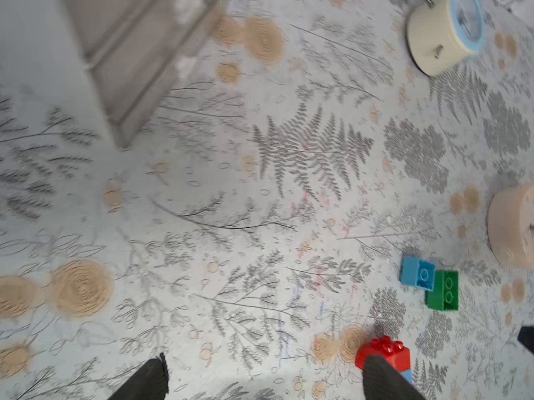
1. Going from the bottom of the image toward the top, which do you get to later: the round cream clock seen at [444, 27] or the green brick seen at [441, 300]?
the round cream clock
2. If a horizontal line sweeps down the photo from its top edge, which would it touch first, the green brick seen at [441, 300] or the round cream clock seen at [444, 27]?
the round cream clock
3. Which way should the green brick seen at [441, 300] slide to get closer to the centre of the photo, right or left?
left
